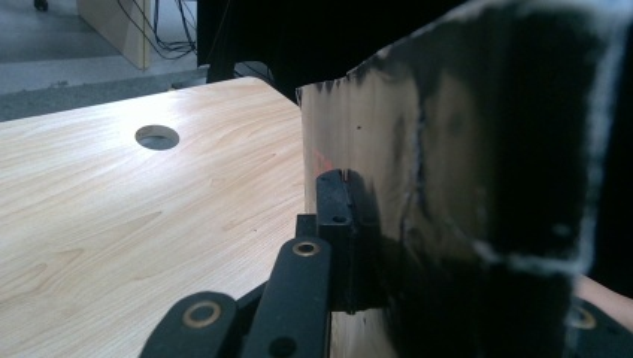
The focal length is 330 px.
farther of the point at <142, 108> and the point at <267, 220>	the point at <142, 108>
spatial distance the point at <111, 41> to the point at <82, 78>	37.5 centimeters
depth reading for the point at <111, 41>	159.9 centimeters
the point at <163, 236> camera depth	30.8 centimeters
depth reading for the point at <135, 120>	40.9 centimeters
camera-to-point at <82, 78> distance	134.0 centimeters
